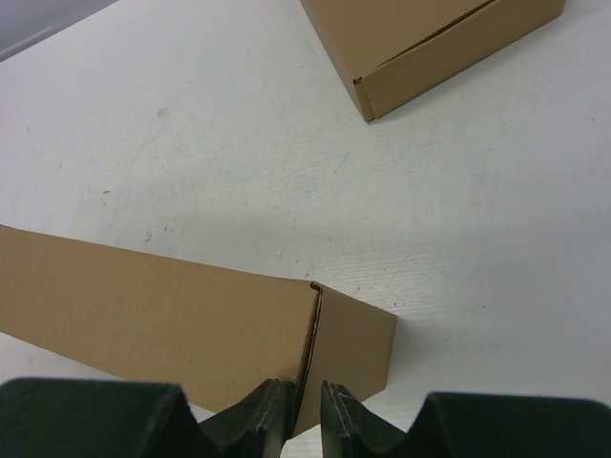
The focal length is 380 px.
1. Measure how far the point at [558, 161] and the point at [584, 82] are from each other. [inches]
Roughly 2.7 inches.
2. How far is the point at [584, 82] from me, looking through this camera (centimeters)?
Close to 29.6 centimeters.
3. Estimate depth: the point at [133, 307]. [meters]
Around 0.181 meters.
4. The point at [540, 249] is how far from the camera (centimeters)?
The camera is 27.8 centimeters from the point at [540, 249].
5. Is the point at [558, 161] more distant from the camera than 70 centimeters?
no
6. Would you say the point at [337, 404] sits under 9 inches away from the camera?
yes
